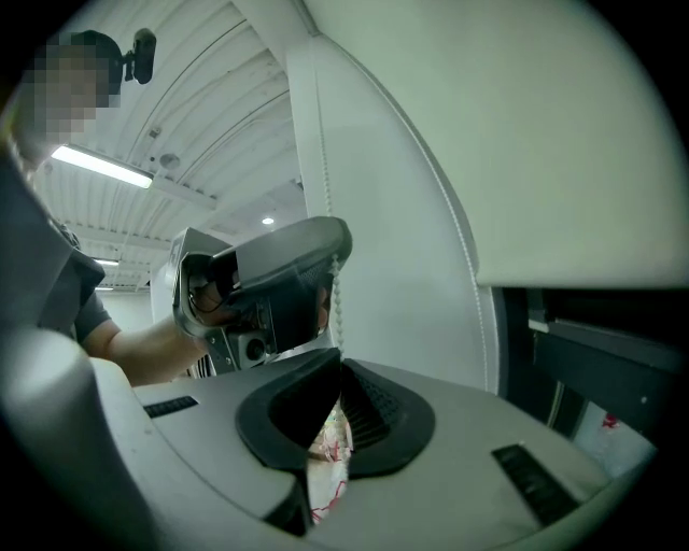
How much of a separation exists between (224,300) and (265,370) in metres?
0.08

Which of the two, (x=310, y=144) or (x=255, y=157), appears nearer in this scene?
(x=310, y=144)

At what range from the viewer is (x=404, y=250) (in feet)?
0.71

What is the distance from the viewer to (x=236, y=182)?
1.78m

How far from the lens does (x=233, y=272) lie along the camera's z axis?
0.11 meters

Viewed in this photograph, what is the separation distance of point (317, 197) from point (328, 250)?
20.8 centimetres

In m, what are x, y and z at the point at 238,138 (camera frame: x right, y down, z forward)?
(-1.031, -1.353, 1.180)

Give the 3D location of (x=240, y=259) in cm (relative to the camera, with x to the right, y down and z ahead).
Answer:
(-6.9, -0.9, 10.1)

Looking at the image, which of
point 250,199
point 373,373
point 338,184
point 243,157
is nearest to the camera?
point 373,373

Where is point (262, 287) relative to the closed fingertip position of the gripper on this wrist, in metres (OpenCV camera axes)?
(-0.049, -0.042, 0.002)

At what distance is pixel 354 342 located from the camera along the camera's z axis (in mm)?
231

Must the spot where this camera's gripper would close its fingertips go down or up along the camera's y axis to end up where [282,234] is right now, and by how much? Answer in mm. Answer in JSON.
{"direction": "up", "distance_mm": 78}

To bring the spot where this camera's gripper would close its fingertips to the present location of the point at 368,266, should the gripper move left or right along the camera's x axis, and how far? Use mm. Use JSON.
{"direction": "right", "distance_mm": 46}

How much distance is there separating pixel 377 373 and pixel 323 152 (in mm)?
348

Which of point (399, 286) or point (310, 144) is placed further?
point (310, 144)

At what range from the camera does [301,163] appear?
28.6cm

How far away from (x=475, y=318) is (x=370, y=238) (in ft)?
0.60

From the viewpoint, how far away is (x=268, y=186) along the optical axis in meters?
1.78

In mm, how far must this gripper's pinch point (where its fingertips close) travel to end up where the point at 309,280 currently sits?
52

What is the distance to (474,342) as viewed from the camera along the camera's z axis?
0.17 m

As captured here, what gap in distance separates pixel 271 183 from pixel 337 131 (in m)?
1.90

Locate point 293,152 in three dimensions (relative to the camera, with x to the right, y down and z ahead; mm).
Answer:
(-557, -1404, 1590)

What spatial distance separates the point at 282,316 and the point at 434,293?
0.19 metres

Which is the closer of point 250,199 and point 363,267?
point 363,267

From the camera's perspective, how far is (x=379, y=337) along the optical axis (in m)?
0.22

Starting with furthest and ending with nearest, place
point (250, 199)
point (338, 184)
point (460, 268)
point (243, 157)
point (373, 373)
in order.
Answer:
1. point (250, 199)
2. point (243, 157)
3. point (338, 184)
4. point (460, 268)
5. point (373, 373)

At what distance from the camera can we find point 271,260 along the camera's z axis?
0.10 meters
